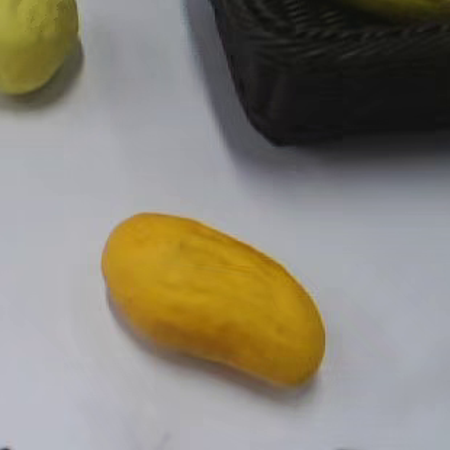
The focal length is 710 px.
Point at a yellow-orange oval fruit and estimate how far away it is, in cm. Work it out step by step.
Pixel: (214, 296)
Edge pixels: (102, 258), (324, 334)
Size in the image = sqrt((324 - 102)^2 + (334 - 258)^2) = 235 px
Physical size: about 11.3 cm
Distance = focal length * physical size / size in the image = 710 * 11.3 / 235 = 34.1 cm
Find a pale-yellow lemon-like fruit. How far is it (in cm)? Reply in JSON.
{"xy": [19, 35], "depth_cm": 39.4}
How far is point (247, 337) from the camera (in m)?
0.328
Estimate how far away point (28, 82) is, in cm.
41.4
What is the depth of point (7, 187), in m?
0.407
